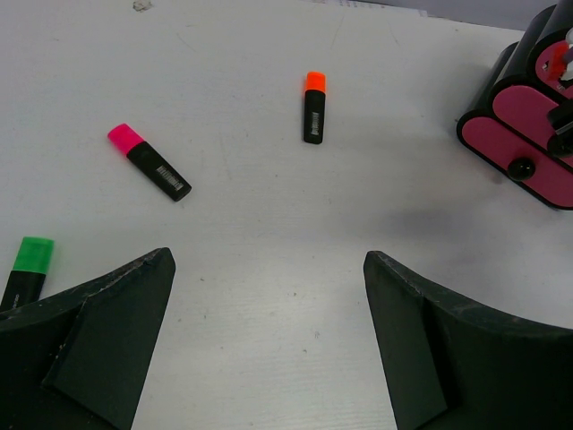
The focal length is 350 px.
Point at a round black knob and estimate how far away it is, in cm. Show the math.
Pixel: (522, 167)
Edge pixels: (521, 158), (521, 181)
Apparent size = 181 - 158 = 23 px
Real size ≈ 3.0 cm
Depth = focal length * real size / apparent size = 350 * 3.0 / 23 = 45.7 cm
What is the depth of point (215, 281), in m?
0.349
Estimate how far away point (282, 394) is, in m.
0.321
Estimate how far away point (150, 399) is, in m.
0.299
